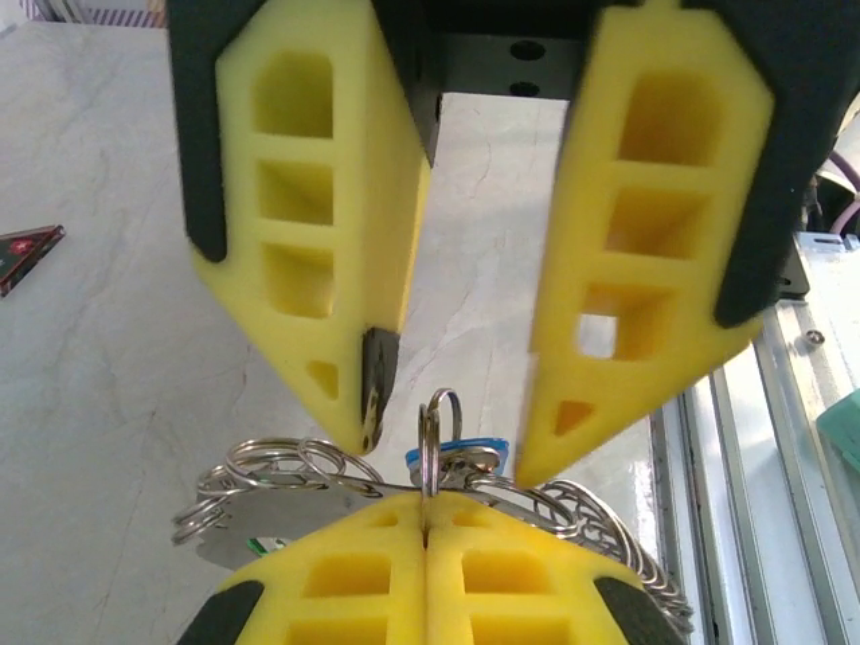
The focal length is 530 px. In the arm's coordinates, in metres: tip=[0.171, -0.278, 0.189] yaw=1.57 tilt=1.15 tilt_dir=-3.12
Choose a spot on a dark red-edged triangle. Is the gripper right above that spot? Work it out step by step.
Dark red-edged triangle: at (24, 247)
Spot straight below the gripper: below the picture
Error right in the picture ~ -0.297 m
Error up in the picture ~ 0.255 m
Picture right, in the arm's axes = (cos(yaw), sin(yaw)) = (cos(1.57), sin(1.57)) = (0.001, 1.000)
Picture up, in the arm's axes = (-sin(yaw), cos(yaw)) = (-1.000, 0.001)
Move = error right * picture right + error up * picture up = -0.297 * (0.001, 1.000) + 0.255 * (-1.000, 0.001) = (-0.255, -0.297) m
New position = tip + move = (0.171, -0.278) + (-0.255, -0.297) = (-0.084, -0.575) m
Distance to move = sqrt((-0.255)**2 + (-0.297)**2) = 0.391 m
Lined up (within 0.02 m)? 0.391 >= 0.02, so no
